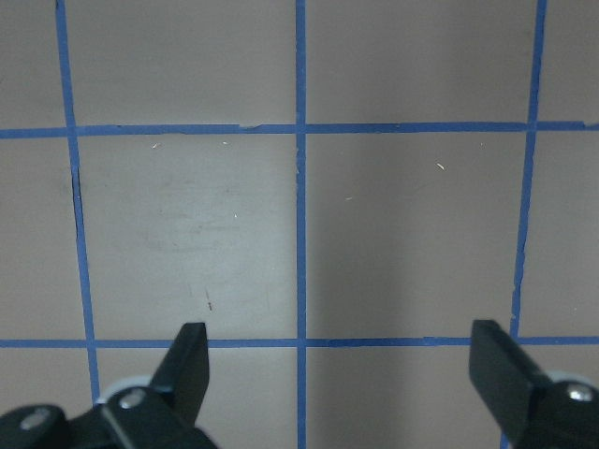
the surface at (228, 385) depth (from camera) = 51 cm.
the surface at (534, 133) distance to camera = 46 cm.
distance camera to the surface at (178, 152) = 46 cm.
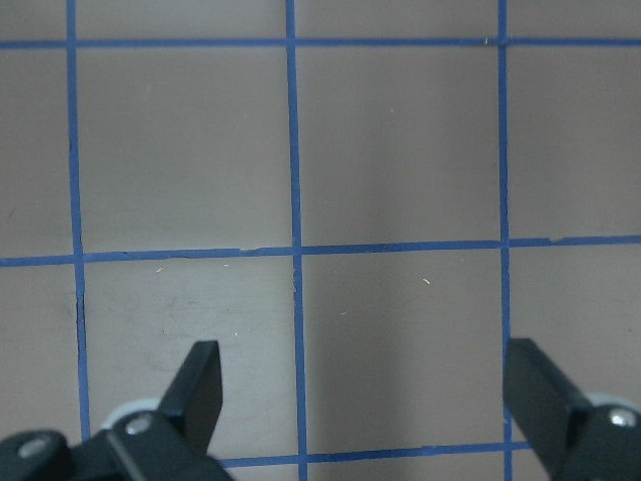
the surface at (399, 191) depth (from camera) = 54 cm.
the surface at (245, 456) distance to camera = 54 cm.
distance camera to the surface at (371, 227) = 54 cm.
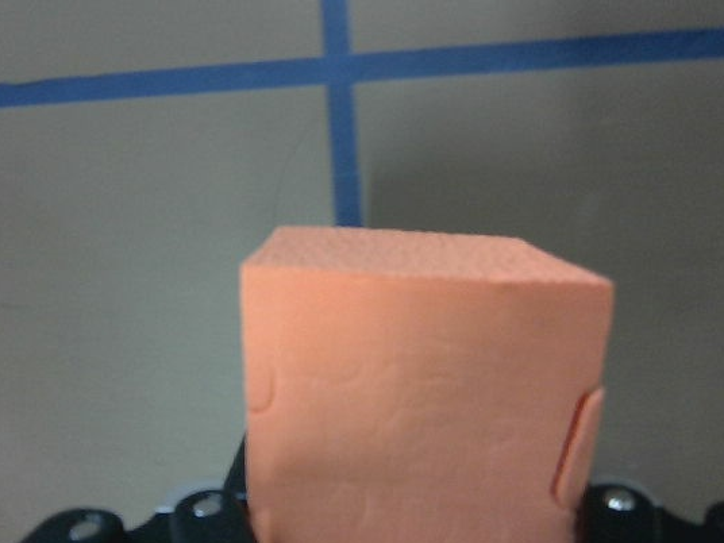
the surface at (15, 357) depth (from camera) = 26 cm.
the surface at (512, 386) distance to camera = 10 cm.
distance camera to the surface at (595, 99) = 22 cm.
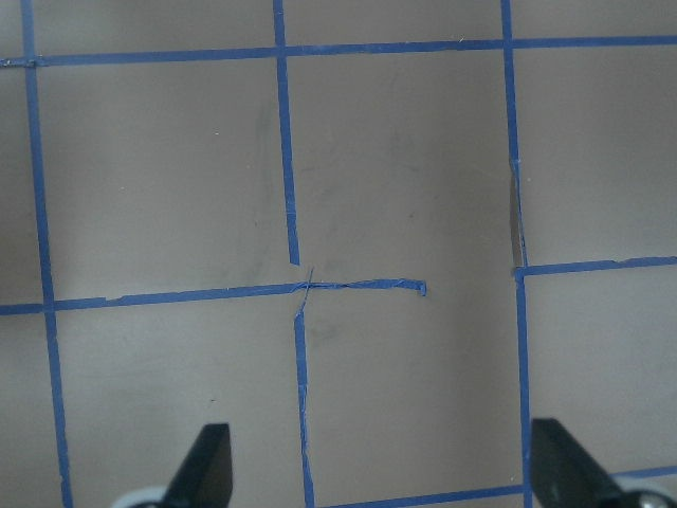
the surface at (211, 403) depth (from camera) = 51 cm.
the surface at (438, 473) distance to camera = 53 cm.
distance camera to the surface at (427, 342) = 53 cm.
